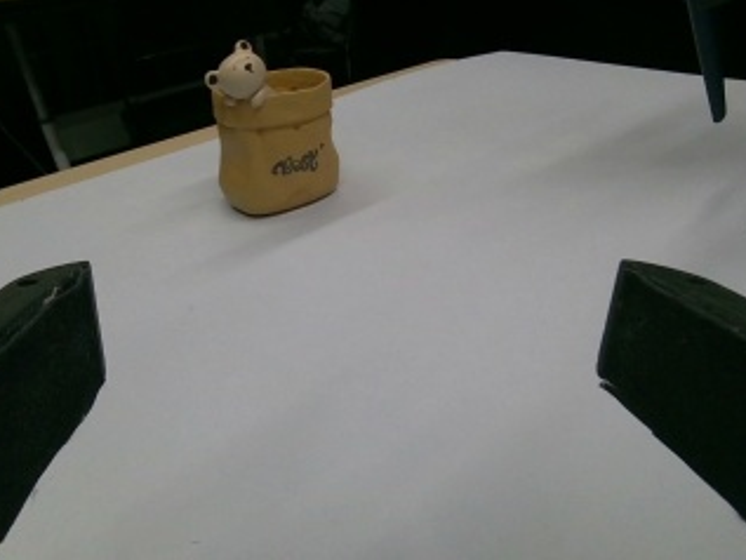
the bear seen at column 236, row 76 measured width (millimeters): 29
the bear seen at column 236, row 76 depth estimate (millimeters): 286
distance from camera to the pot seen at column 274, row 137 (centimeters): 31
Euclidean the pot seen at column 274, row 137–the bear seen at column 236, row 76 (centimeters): 4
